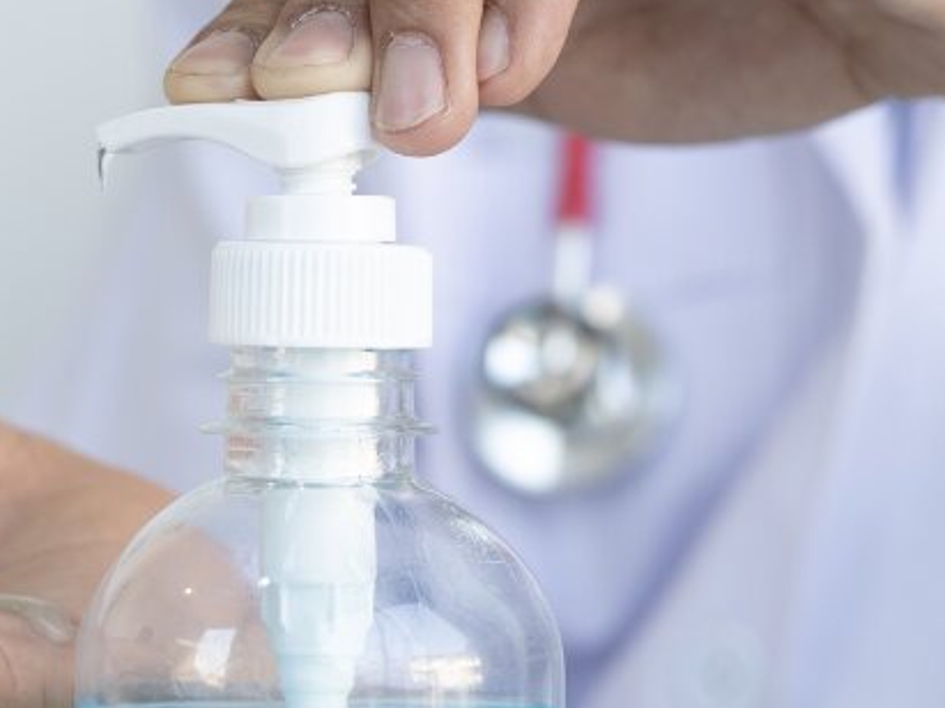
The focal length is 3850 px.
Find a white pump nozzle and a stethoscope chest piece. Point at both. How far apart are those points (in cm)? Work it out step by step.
White pump nozzle: at (320, 318), depth ≈ 49.2 cm
Stethoscope chest piece: at (571, 366), depth ≈ 80.4 cm
Difference in the image plane ≈ 6.4 cm
Depth difference = 80.4 - 49.2 = 31.2 cm
Distance = √(difference in the image plane² + depth difference²) = √(6.4² + 31.2²) = 31.8 cm
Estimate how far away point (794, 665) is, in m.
0.780
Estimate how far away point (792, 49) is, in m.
0.623
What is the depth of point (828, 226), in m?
0.795
